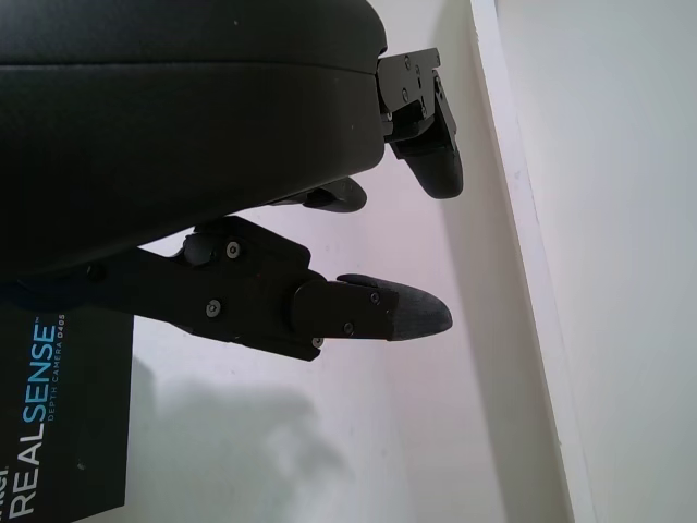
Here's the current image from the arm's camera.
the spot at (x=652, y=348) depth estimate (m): 0.490
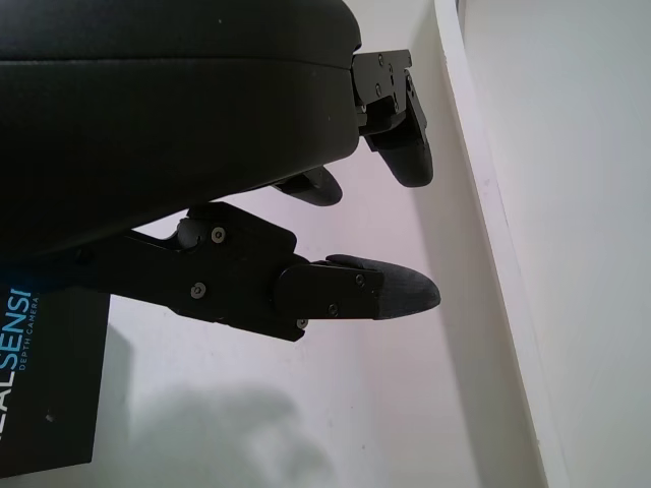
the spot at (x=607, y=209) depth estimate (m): 0.496
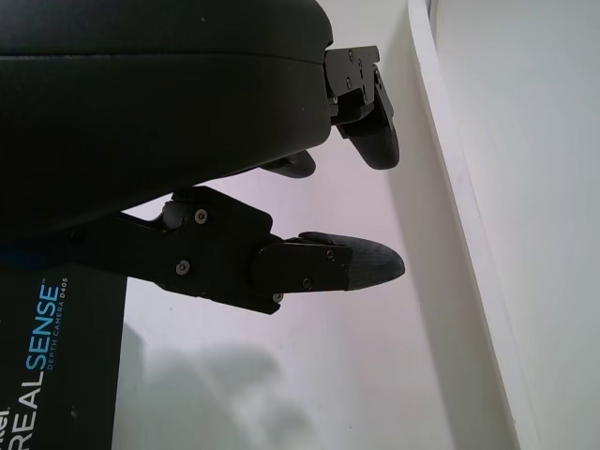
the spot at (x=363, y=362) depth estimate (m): 0.432
